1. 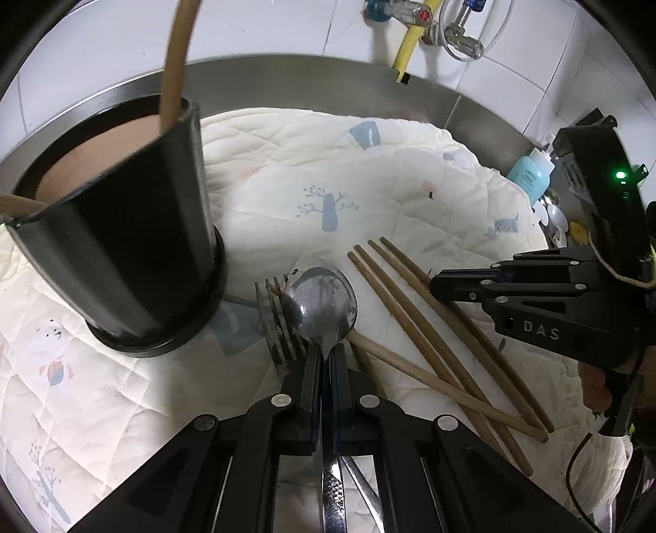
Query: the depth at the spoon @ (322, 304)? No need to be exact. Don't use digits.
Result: ten centimetres
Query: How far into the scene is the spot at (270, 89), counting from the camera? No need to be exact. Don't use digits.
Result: nineteen centimetres
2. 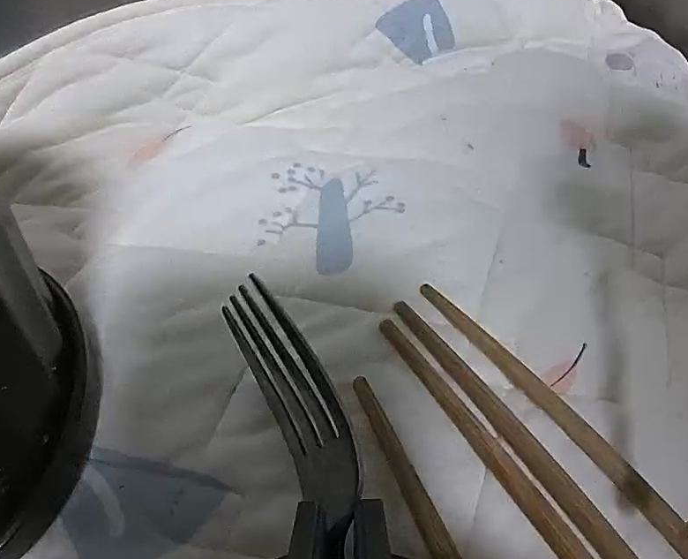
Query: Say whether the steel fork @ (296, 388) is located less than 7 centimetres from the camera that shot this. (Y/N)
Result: N
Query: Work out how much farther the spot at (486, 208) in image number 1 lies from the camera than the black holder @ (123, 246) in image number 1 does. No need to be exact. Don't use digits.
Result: twenty-one centimetres
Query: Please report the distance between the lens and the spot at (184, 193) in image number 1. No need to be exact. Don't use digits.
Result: eight centimetres
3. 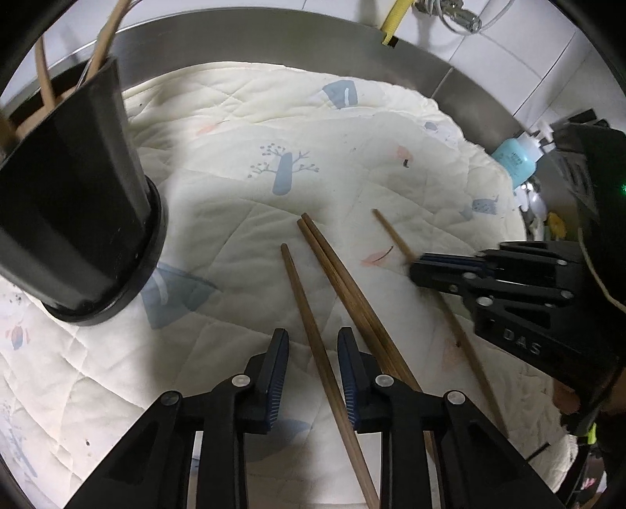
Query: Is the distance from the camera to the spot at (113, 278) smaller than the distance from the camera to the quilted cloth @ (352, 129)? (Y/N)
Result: Y
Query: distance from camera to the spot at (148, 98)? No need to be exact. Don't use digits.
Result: thirteen centimetres
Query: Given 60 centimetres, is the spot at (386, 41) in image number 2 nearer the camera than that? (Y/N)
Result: Y
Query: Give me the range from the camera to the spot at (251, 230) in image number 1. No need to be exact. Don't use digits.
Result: eighteen centimetres
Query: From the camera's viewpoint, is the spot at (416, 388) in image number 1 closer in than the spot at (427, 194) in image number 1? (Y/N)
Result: Y
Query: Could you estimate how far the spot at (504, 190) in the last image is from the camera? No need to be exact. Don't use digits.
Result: twenty-three centimetres
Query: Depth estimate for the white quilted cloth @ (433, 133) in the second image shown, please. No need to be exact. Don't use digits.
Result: twenty-four centimetres
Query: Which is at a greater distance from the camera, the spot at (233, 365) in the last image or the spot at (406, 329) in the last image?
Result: the spot at (406, 329) in the last image
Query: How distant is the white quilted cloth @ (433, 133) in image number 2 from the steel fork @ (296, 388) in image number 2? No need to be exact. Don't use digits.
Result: fourteen centimetres
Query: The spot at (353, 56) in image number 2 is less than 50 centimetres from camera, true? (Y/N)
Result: Y
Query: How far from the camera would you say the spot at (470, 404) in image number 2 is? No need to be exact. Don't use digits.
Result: fifteen centimetres
